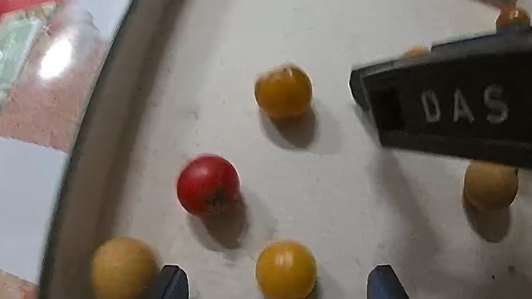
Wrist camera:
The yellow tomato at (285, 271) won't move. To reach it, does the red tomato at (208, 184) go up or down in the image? down
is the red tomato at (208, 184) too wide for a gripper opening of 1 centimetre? yes
